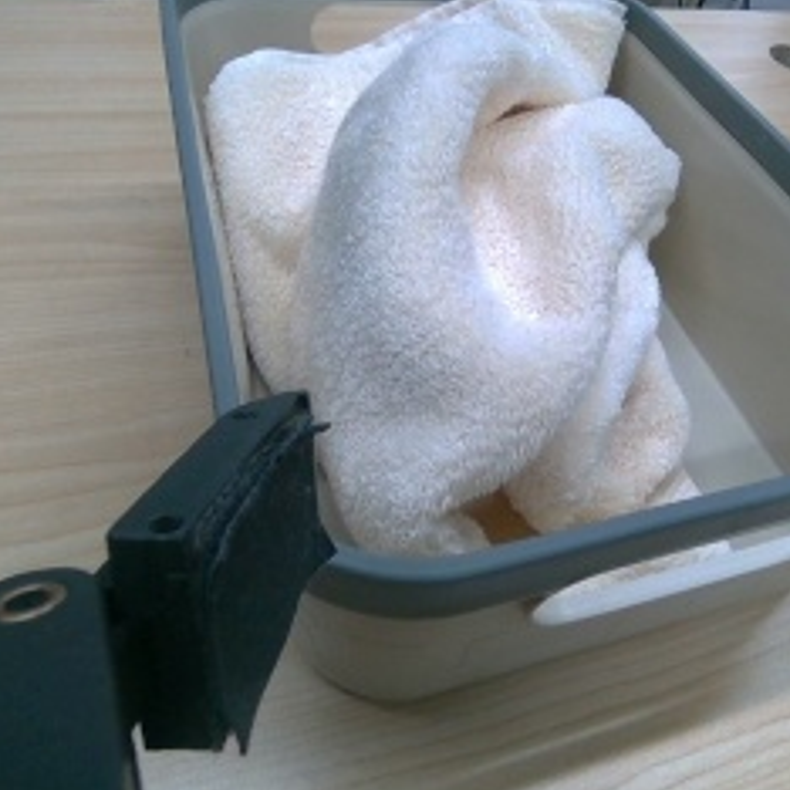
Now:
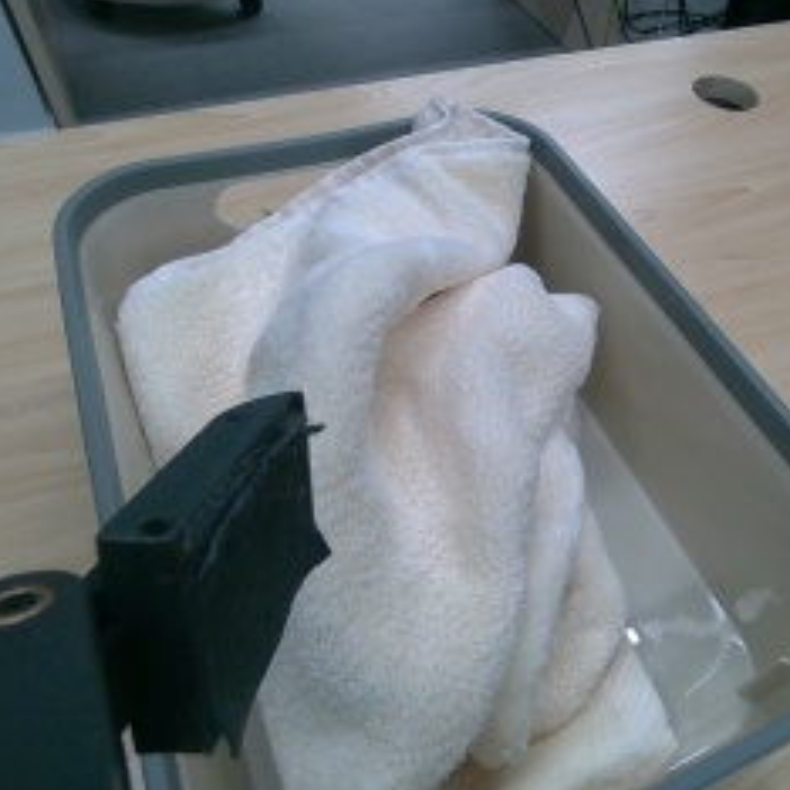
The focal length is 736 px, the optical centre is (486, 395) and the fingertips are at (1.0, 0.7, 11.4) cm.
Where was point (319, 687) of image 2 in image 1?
[394, 363]
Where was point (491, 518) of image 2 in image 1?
[577, 269]
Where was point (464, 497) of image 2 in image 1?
[549, 255]
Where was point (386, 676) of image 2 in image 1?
[469, 357]
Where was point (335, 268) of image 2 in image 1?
[429, 61]
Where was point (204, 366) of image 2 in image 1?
[288, 147]
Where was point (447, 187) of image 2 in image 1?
[543, 31]
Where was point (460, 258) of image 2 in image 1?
[556, 71]
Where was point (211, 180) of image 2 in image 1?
out of view
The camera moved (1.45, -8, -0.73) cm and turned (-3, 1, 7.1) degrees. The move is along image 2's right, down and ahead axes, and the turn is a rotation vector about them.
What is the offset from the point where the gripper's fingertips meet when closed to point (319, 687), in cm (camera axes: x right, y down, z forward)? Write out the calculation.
In image 1: (394, 363)
Lens distortion: small
With the camera's turn undone = (394, 363) rotated by (3, -1, -7.1) degrees = (375, 337)
Parallax in y = 337 - 687 = -350 px
Pixels from centre = 337 - 395 = -58 px
Depth = (focal length * move down - pixels from centre * move ahead) / parallax = (736 * (-8) - (-58) * (-0.73)) / (-350) = (-5888 - 42.34) / (-350) = -5930.34 / (-350) = 16.9 cm
Right of the camera = (x - centre x) * depth / focal length = (319 - 486) * 16.9 / 736 = -3.8 cm
Down from the camera = (y - centre y) * depth / focal length = (687 - 395) * 16.9 / 736 = 6.7 cm
Offset = (right, down, depth) - fingertips = (-3.8, 6.7, 16.9) - (1.0, 0.7, 11.4) = (-4.8, 6.0, 5.5) cm
Would closing now pinch that exact spot? no
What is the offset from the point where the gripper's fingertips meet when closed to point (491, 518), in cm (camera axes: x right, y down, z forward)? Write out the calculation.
In image 1: (577, 269)
Lens distortion: small
With the camera's turn undone = (577, 269) rotated by (3, -1, -7.1) degrees = (546, 220)
Parallax in y = 220 - 518 = -298 px
Pixels from centre = 220 - 395 = -175 px
Depth = (focal length * move down - pixels from centre * move ahead) / parallax = (736 * (-8) - (-175) * (-0.73)) / (-298) = (-5888 - 127.75) / (-298) = -6015.75 / (-298) = 20.2 cm
Right of the camera = (x - centre x) * depth / focal length = (491 - 486) * 20.2 / 736 = 0.1 cm
Down from the camera = (y - centre y) * depth / focal length = (518 - 395) * 20.2 / 736 = 3.4 cm
Offset = (right, down, depth) - fingertips = (0.1, 3.4, 20.2) - (1.0, 0.7, 11.4) = (-0.9, 2.7, 8.8) cm
Would closing now pinch that exact spot? no
